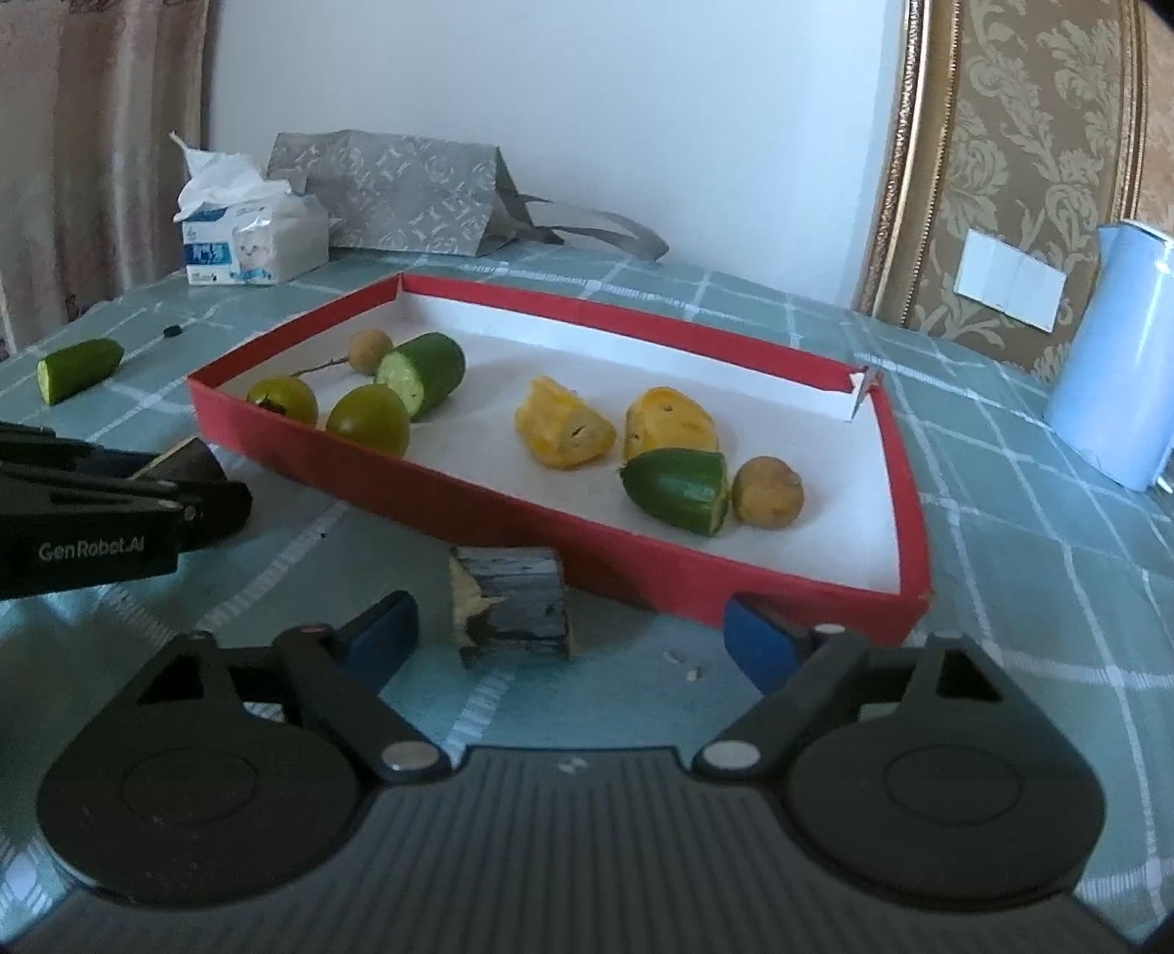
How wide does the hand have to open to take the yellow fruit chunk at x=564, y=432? 1.6 inches
